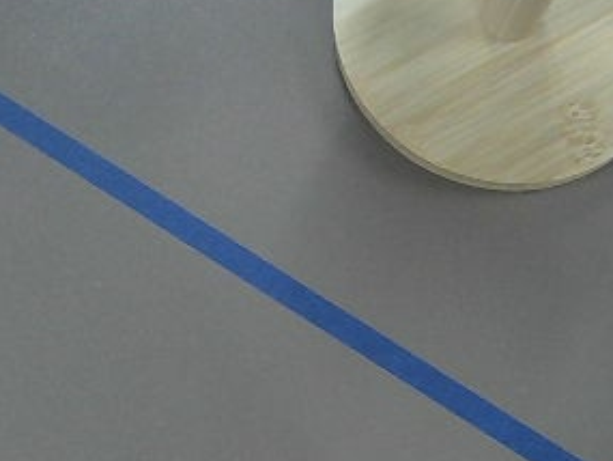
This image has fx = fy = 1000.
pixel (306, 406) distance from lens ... 337 millimeters.
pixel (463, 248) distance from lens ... 354 millimeters.
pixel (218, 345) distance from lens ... 341 millimeters.
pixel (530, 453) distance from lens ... 336 millimeters.
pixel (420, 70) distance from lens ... 357 millimeters.
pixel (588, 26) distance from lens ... 364 millimeters.
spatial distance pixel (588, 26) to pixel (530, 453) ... 153 millimeters.
